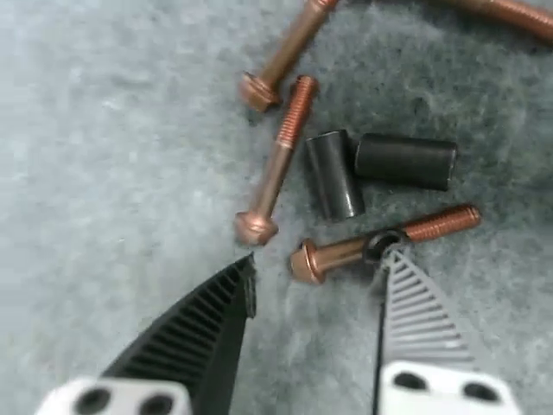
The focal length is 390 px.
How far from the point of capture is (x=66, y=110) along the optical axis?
22.4 cm

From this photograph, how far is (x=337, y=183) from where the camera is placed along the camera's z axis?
15.3cm

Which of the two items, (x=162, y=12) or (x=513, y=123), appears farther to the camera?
(x=162, y=12)

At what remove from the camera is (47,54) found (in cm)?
22.6

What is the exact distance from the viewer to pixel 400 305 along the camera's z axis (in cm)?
10.1

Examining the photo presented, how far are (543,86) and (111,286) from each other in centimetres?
22.6

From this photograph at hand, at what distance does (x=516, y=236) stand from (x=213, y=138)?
0.133 meters

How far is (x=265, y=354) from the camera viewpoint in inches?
7.53

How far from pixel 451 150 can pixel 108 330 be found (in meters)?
0.209

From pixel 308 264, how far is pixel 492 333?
7.5 centimetres

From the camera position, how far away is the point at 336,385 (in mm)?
179

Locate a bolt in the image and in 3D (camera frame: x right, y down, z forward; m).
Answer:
(341, 252), at (0.027, 0.019, 0.161)

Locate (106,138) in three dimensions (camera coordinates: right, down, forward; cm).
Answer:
(-9.3, -3.7, 21.4)

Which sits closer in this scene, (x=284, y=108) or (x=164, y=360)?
(x=164, y=360)

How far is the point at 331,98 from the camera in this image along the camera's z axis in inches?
6.42

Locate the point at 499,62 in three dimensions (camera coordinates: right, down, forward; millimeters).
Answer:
(79, -51, 138)

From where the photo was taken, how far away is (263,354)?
0.192 meters

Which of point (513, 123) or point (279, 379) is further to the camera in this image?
point (279, 379)
